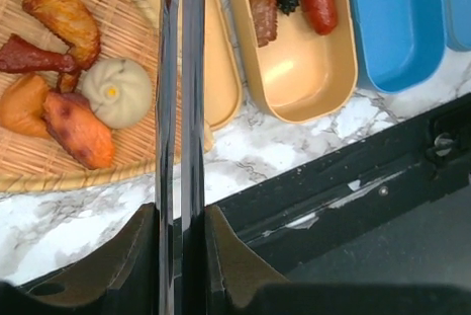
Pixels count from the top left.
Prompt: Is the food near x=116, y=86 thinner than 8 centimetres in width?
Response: Yes

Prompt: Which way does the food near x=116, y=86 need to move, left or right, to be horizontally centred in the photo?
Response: right

